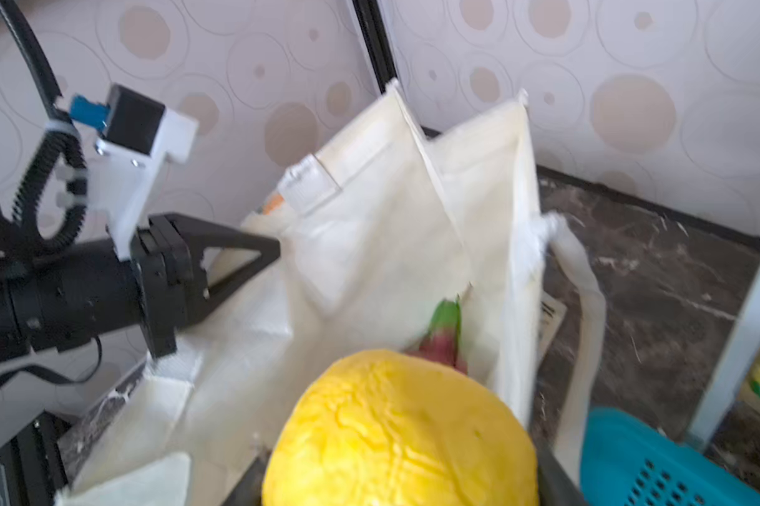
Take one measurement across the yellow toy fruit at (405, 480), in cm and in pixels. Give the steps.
Actual size ≈ 4.8 cm
Opposite edges: (264, 480), (536, 480)
Size in the image = 536 - 264 = 272 px
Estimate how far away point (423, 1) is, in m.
0.65
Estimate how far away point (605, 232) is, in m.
0.54
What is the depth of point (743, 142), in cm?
46.0
